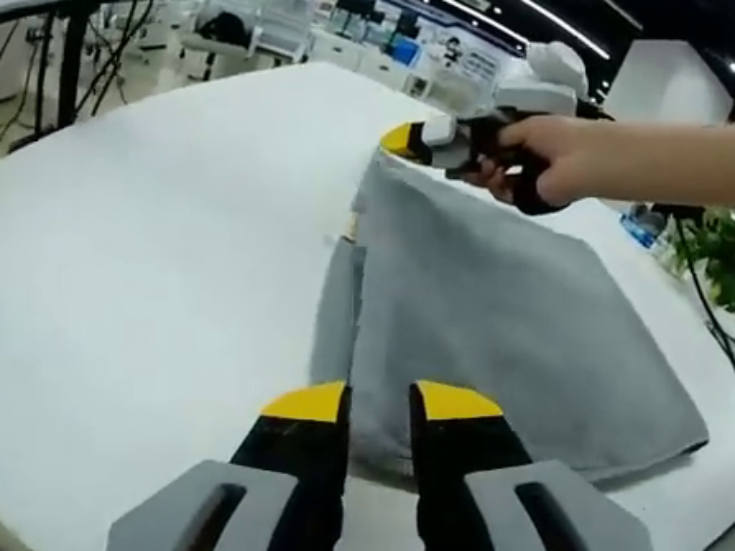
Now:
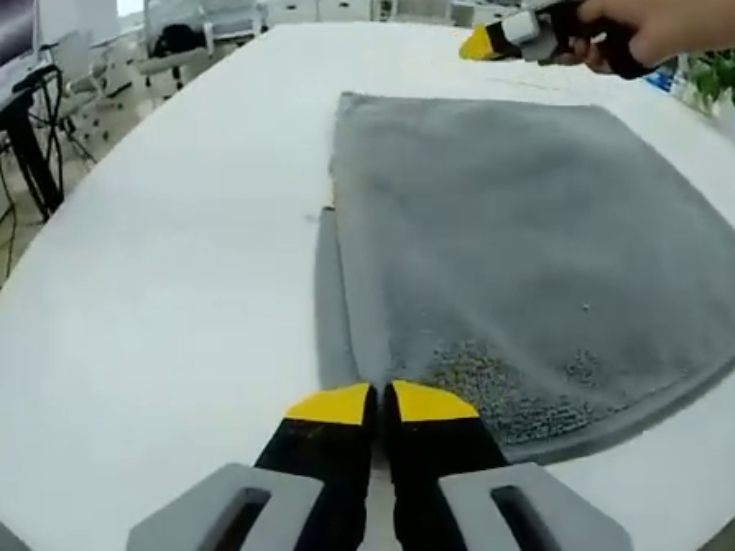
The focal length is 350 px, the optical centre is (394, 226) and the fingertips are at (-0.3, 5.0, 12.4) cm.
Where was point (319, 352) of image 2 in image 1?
[314, 361]
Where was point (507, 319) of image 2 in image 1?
[483, 378]
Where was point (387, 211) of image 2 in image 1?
[394, 261]
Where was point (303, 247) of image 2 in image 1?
[315, 266]
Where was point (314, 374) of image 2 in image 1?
[305, 378]
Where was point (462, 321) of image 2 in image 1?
[450, 368]
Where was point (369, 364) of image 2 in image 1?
[359, 383]
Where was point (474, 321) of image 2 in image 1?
[459, 371]
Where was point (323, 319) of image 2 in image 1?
[322, 332]
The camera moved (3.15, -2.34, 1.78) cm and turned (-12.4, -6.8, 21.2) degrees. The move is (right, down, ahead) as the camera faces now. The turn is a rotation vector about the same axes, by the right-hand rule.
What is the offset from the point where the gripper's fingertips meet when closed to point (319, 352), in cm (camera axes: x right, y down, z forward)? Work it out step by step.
In image 1: (314, 361)
Lens distortion: small
Without the rotation = (314, 361) rotated by (12.4, 6.8, -21.2) degrees = (396, 291)
Parallax in x = 396 - 319 = 77 px
Pixels from centre = 396 - 394 = 2 px
Depth = (focal length × move right - pixels from centre × move ahead) / parallax = (350 × 3.15 - 2 × 1.78) / 77 = (1102.5 - 3.56) / 77 = 1098.94 / 77 = 14.3 cm
Right of the camera ≈ -3.3 cm
Down from the camera ≈ 5.5 cm
From the fingertips = (right, down, depth) - fingertips = (-3.3, 5.5, 14.3) - (-0.3, 5.0, 12.4) = (-3.0, 0.5, 1.9) cm
Between the fingers? no
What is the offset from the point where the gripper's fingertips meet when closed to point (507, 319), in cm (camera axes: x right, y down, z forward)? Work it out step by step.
In image 1: (483, 378)
Lens distortion: too large to triangulate
Depth ≈ 15.2 cm
Right of the camera ≈ 5.2 cm
Down from the camera ≈ 4.3 cm
From the fingertips = (right, down, depth) - fingertips = (5.2, 4.3, 15.2) - (-0.3, 5.0, 12.4) = (5.5, -0.7, 2.8) cm
Between the fingers? no
